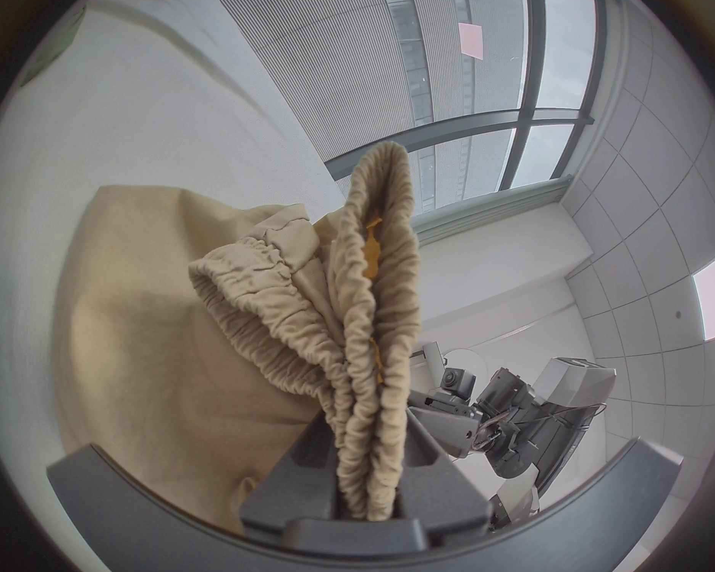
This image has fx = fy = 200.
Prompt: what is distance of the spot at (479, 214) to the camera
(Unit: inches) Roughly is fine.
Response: Around 67 inches.

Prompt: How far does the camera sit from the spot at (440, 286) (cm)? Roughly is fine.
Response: Around 188 centimeters.

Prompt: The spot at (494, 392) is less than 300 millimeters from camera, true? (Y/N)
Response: Y.

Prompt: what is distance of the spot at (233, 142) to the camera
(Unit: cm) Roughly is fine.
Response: Around 25 centimeters.

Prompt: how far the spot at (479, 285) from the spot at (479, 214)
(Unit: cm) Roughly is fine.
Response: Around 71 centimeters.

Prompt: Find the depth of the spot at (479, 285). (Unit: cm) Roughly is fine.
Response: Around 177 centimeters.

